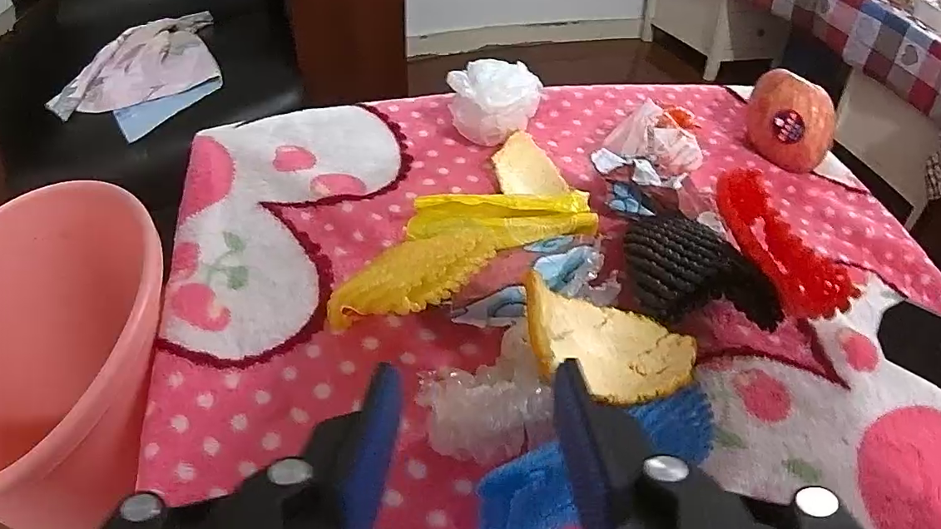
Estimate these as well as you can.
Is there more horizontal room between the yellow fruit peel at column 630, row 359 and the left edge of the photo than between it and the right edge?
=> yes
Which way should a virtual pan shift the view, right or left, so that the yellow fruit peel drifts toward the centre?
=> right
